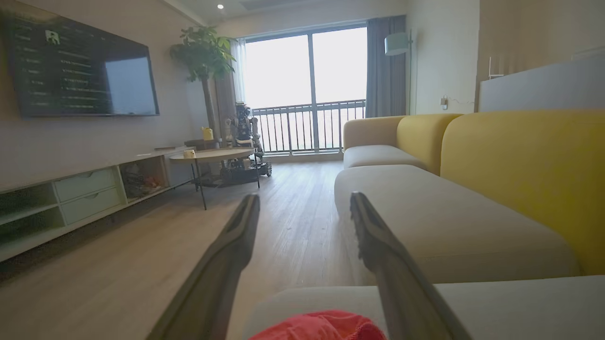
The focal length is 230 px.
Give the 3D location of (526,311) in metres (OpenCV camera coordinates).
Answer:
(0.362, 0.239, 0.346)

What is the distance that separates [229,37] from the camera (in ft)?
12.416

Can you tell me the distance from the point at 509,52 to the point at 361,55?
2.350 meters

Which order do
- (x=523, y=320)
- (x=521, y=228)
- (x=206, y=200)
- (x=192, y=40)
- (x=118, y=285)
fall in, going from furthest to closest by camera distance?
1. (x=192, y=40)
2. (x=206, y=200)
3. (x=118, y=285)
4. (x=521, y=228)
5. (x=523, y=320)

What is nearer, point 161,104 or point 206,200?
point 206,200

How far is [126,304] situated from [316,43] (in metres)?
3.902

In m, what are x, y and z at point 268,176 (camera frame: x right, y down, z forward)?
(-0.435, 0.181, 3.129)

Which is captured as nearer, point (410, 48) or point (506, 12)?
point (506, 12)

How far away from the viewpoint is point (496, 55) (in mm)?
1563

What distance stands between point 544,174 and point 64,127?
9.500 feet

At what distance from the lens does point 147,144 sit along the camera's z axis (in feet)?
8.227

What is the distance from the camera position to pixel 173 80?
2.946 meters

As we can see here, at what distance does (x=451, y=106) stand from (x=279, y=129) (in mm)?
2712

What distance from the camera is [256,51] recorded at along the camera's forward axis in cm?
394.5

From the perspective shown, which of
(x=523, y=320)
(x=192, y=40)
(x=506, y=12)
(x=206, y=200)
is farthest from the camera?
(x=192, y=40)

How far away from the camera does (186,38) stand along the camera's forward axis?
3059 mm

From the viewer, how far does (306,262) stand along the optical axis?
1.218 meters

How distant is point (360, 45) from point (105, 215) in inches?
149.38

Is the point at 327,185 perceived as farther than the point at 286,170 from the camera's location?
No

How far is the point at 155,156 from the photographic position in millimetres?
2170

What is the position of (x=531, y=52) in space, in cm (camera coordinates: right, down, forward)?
(146.2, -70.4, 138.5)

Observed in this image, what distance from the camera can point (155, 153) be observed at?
7.179 ft

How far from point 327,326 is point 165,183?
7.694 ft
